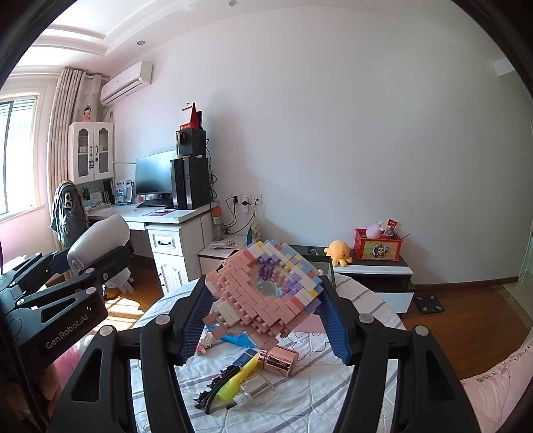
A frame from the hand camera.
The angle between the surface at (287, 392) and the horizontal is 0 deg.
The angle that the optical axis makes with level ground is 15 deg.
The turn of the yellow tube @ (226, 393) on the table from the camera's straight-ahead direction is 34 deg.
